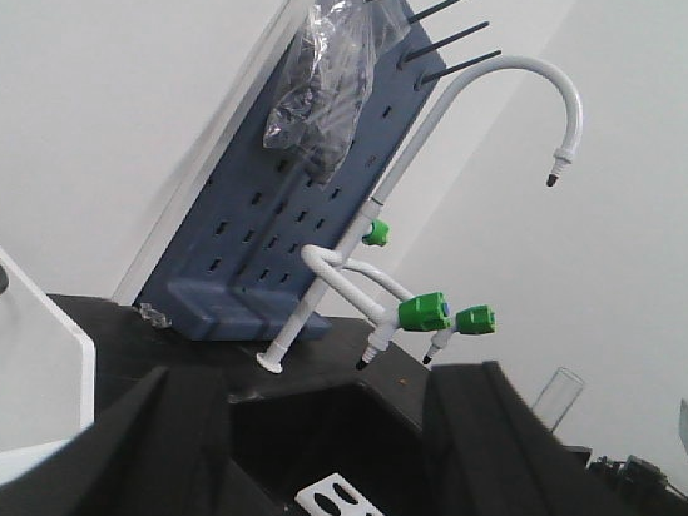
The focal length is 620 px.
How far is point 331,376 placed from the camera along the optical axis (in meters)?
1.01

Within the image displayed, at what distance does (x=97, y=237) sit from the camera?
70.2 cm

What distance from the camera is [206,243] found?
2.684ft

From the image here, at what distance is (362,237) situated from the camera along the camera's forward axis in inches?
34.70

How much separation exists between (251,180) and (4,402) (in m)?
0.46

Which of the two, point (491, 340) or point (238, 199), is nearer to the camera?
point (238, 199)

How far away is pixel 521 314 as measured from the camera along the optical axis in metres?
1.36

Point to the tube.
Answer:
(555, 398)

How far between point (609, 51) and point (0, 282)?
1.30 meters

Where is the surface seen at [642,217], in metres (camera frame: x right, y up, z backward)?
(0.598, 0.082, -1.260)

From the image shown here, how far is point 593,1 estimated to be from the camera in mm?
1354

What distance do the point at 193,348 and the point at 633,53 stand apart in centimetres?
109.1

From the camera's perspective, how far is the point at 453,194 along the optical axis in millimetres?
1464

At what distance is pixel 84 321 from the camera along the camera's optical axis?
0.69 meters

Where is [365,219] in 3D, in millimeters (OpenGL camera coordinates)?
(29, 53, -854)

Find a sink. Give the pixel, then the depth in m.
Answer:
(355, 431), 1.054 m

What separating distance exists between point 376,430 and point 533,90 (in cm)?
84.3

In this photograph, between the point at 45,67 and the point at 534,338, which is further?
the point at 534,338
